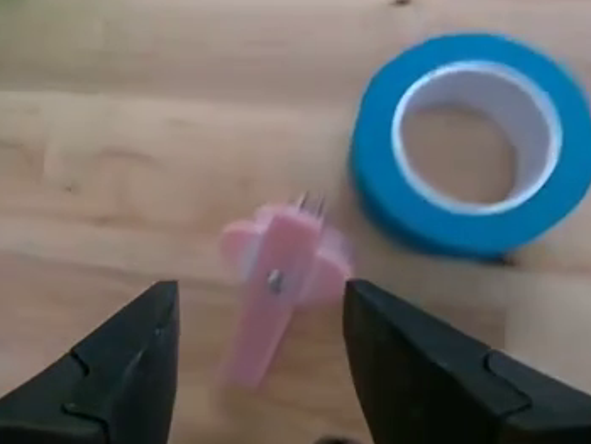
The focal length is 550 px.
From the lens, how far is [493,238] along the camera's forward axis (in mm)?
147

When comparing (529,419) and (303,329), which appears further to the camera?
(303,329)

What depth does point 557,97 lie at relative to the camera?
0.15m

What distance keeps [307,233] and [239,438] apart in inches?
2.51

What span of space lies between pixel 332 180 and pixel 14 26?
0.430ft

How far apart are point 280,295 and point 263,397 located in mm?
31

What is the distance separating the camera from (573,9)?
7.50 inches

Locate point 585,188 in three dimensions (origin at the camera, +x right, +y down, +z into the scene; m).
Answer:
(0.072, -0.008, 0.149)

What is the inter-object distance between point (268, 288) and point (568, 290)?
0.286 feet

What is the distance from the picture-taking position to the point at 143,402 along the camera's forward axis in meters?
0.07

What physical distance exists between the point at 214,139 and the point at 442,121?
0.242ft

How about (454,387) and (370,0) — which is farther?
(370,0)

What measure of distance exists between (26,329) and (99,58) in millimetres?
97

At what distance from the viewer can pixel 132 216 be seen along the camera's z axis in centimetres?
17.6

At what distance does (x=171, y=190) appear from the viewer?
17.8 centimetres

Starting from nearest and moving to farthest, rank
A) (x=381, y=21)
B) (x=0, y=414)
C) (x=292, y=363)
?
(x=0, y=414)
(x=292, y=363)
(x=381, y=21)

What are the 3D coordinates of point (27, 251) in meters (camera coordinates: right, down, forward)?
(-0.090, 0.010, 0.174)

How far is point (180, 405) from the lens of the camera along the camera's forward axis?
0.17 meters

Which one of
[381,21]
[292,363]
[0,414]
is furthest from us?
[381,21]

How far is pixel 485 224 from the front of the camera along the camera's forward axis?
0.15 m

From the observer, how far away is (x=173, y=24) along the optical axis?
0.19 m

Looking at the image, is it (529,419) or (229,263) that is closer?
(529,419)

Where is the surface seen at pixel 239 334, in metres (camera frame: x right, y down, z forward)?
(-0.017, 0.035, 0.169)
